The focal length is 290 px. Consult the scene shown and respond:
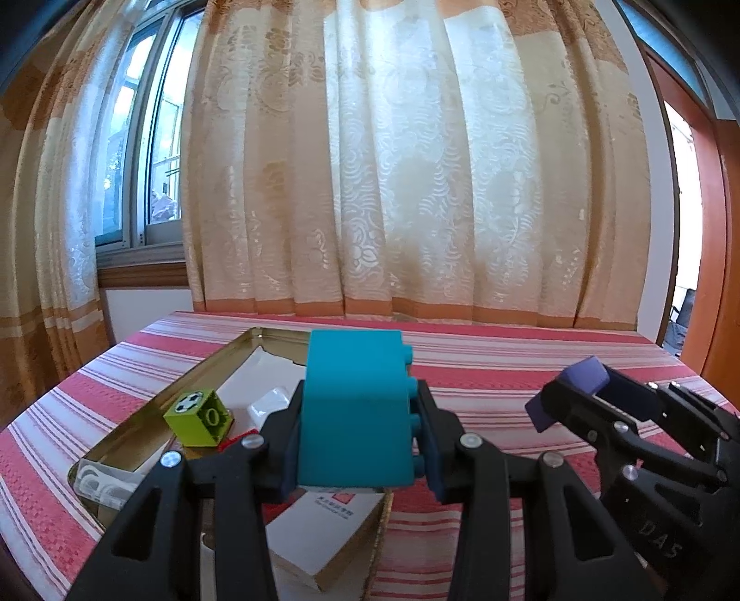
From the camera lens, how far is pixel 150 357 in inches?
13.53

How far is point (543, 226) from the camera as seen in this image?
1.471ft

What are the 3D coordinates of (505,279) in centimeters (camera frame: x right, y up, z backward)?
(27.7, 7.2, -49.2)

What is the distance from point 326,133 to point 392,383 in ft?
1.536

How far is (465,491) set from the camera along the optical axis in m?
0.065

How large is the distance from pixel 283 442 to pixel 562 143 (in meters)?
0.645

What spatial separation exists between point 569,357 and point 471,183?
34.4 cm

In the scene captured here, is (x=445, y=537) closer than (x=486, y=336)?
Yes

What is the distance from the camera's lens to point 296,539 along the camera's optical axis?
0.111 m

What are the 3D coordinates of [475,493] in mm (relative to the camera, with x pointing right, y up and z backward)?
(28, -44, -56)

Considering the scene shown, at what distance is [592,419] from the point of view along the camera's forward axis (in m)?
0.082

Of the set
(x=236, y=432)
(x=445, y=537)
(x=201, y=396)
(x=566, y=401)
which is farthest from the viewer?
(x=236, y=432)

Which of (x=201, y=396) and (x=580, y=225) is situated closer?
(x=201, y=396)

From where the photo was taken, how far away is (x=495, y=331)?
0.493 m

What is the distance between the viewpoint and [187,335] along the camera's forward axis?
43.1 cm

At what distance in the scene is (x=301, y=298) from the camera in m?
0.529

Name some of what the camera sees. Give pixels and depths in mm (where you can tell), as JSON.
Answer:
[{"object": "sliding window", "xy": [143, 167]}, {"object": "shallow gold tin tray", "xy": [203, 370], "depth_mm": 248}]

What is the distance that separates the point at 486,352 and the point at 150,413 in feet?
1.436
